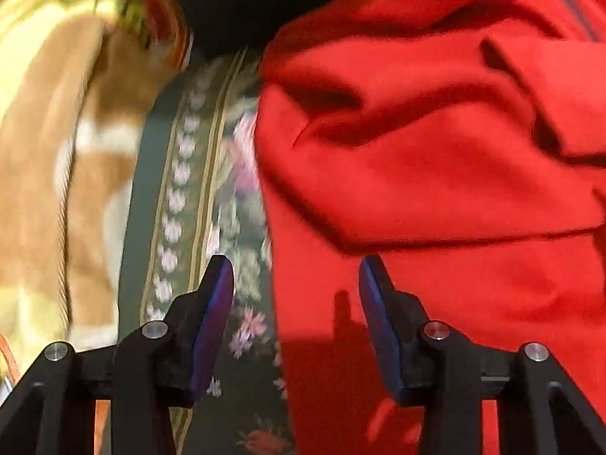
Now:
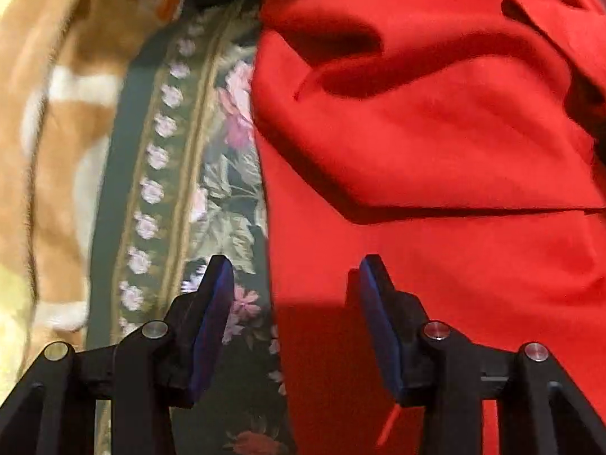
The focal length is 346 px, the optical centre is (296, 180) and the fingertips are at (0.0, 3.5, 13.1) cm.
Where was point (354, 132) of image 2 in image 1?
[345, 177]
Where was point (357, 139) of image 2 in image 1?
[347, 183]
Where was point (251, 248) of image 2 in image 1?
[258, 277]
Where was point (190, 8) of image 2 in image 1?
[198, 56]
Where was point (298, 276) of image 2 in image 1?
[297, 299]
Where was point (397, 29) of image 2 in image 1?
[378, 86]
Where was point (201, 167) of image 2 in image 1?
[214, 209]
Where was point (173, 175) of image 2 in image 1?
[190, 216]
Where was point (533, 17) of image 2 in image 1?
[509, 59]
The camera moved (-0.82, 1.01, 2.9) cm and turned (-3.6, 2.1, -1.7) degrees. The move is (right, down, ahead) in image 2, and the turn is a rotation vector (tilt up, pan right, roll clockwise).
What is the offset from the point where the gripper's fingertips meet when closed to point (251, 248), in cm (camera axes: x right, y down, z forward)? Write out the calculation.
Same point in image 1: (258, 277)
Lens distortion: small
With the camera's turn undone = (258, 277) rotated by (3.6, -2.1, 1.7) degrees = (243, 253)
Disparity in x = 243 - 251 = -8 px, too small to triangulate
Estimated depth ≈ 15.8 cm
Right of the camera = (x - centre x) × depth / focal length = (251 - 296) × 15.8 / 346 = -2.1 cm
Down from the camera = (y - centre y) × depth / focal length = (248 - 180) × 15.8 / 346 = 3.1 cm
Offset = (right, down, depth) - fingertips = (-2.1, 3.1, 15.8) - (0.0, 3.5, 13.1) = (-2.1, -0.4, 2.7) cm
Between the fingers? no
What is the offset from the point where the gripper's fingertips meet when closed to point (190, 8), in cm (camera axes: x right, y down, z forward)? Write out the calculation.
Same point in image 1: (198, 56)
Lens distortion: too large to triangulate
Estimated depth ≈ 24.3 cm
Right of the camera ≈ -8.5 cm
Down from the camera ≈ -13.7 cm
Offset = (right, down, depth) - fingertips = (-8.5, -13.7, 24.3) - (0.0, 3.5, 13.1) = (-8.5, -17.2, 11.2) cm
Between the fingers? no
